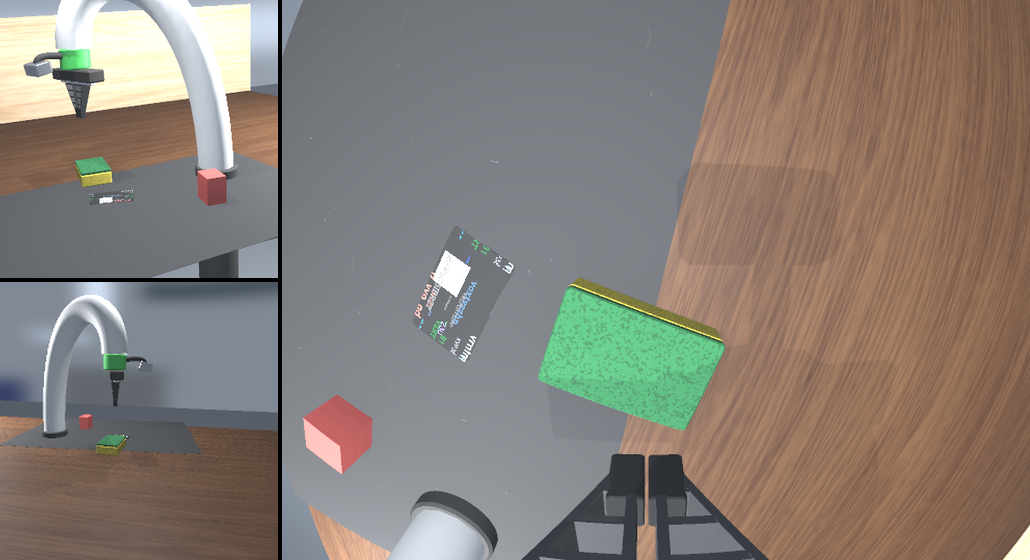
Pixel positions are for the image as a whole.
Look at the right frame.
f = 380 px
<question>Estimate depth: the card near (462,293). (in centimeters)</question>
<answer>24.1 cm.</answer>
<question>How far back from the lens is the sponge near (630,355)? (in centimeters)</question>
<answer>21.8 cm.</answer>
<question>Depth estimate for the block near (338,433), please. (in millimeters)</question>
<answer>222 mm.</answer>
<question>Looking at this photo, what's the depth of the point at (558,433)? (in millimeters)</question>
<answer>263 mm.</answer>
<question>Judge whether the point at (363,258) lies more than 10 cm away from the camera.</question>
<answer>Yes.</answer>
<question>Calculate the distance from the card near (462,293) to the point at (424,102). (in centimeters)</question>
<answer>14.3 cm.</answer>
